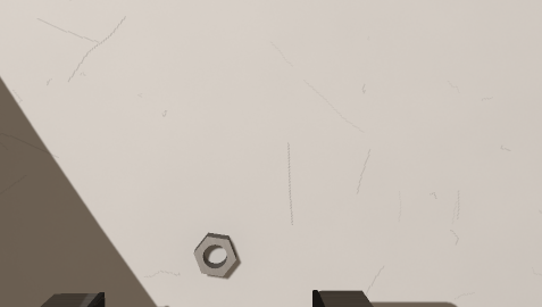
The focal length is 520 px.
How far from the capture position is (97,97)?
0.180 metres

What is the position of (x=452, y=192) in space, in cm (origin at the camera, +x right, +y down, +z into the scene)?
(6.5, 1.4, 19.0)

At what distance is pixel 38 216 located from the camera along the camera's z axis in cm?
18.1

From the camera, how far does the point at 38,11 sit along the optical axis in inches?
6.97

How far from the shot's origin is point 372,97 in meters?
0.186

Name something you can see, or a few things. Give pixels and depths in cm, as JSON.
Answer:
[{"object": "nut", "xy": [215, 266], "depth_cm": 18.2}]

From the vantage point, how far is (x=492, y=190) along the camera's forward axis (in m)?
0.191

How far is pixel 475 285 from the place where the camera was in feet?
0.632

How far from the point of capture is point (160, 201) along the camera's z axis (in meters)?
0.184

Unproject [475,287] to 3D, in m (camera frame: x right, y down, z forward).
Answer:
(0.073, 0.048, 0.193)

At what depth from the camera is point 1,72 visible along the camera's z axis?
0.583 ft
